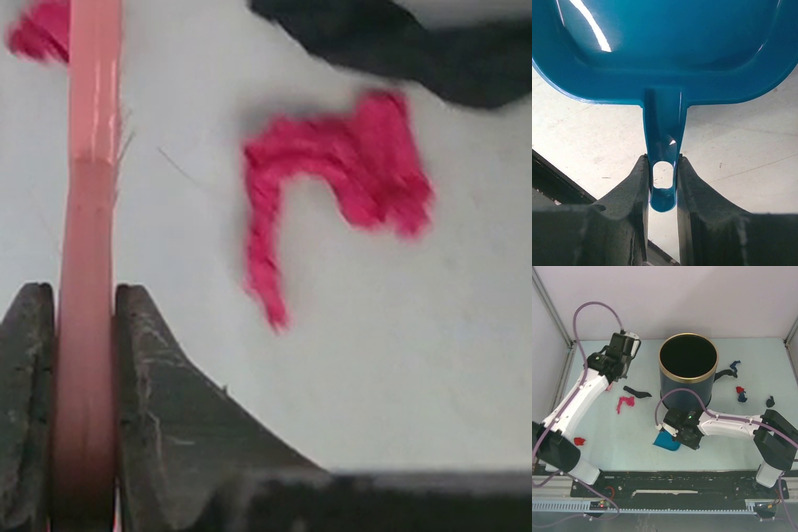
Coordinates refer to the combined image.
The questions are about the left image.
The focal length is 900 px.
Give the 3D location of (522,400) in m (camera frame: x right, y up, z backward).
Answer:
(0.096, -0.051, -0.375)

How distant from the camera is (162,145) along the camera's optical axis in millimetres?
387

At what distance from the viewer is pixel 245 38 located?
0.370 metres

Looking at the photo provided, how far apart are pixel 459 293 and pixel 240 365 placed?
96 millimetres

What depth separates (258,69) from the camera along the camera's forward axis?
1.219ft

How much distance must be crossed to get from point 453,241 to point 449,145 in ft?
0.123

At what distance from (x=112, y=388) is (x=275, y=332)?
0.960ft

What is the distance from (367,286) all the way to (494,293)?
1.89 inches

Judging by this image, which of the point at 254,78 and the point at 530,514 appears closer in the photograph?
the point at 530,514

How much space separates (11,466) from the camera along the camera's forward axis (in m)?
0.076

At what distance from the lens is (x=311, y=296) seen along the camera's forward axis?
385 mm

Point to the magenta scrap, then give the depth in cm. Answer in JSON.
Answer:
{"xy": [334, 168], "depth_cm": 36.4}

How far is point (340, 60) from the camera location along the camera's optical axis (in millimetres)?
358

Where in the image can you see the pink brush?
(95, 42)

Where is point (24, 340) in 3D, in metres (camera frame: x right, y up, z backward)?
(-0.030, -0.009, -0.110)

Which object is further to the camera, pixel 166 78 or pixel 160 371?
pixel 166 78

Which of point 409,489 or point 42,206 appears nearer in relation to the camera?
point 409,489

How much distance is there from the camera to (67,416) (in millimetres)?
95

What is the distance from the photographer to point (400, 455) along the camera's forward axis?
391 millimetres
